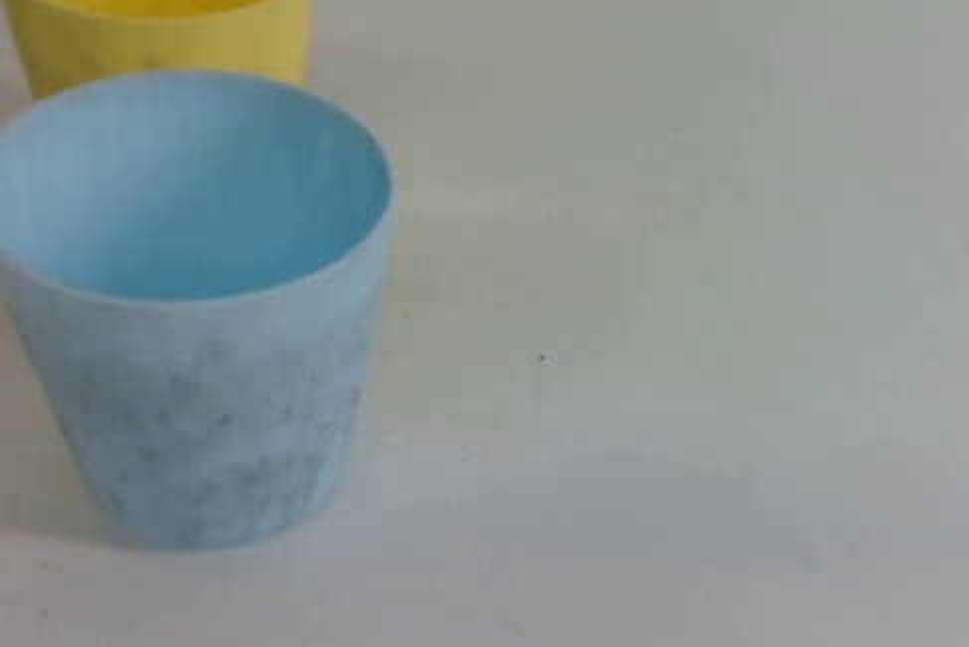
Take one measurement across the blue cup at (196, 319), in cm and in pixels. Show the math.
Actual size ≈ 10.2 cm
Endpoints: (196, 74), (196, 546)
Size in the image = 546 − 74 = 472 px
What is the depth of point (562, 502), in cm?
29.6
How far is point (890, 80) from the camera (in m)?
0.472
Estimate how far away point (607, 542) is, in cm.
29.0
